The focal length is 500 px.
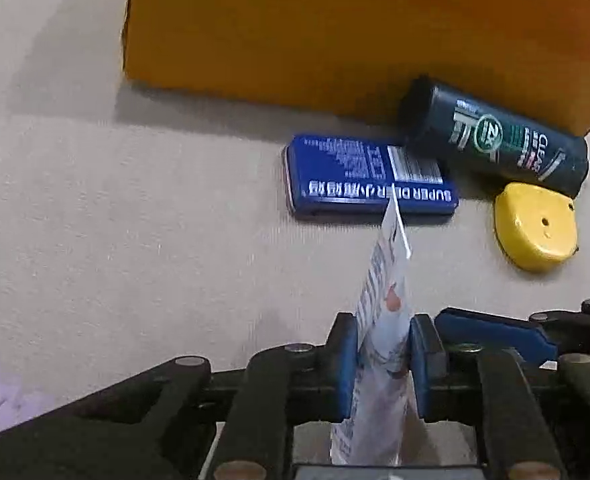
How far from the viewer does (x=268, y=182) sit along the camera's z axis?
23.7cm

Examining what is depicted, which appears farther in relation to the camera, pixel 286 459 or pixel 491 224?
pixel 491 224

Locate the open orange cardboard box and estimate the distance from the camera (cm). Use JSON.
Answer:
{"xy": [359, 8], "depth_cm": 20.1}

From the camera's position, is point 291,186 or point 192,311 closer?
point 192,311

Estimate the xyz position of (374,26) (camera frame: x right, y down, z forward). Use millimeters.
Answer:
(34, -96, 210)

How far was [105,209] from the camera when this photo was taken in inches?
8.00

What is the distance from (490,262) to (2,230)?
241mm

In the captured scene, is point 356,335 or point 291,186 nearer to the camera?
point 356,335

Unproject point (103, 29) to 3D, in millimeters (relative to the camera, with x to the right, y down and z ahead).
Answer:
(-114, -115, 254)

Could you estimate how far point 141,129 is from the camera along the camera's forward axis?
22.8cm

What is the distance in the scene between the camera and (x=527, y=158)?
0.854 ft

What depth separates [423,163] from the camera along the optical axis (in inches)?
10.25

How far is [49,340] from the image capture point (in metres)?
0.172

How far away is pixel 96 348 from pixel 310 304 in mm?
91

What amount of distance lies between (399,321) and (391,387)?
0.060 feet

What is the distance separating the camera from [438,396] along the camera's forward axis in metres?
0.093

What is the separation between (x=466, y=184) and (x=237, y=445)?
0.800 feet

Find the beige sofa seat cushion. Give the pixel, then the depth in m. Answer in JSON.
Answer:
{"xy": [51, 177], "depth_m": 0.202}

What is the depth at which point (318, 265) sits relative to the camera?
224 mm
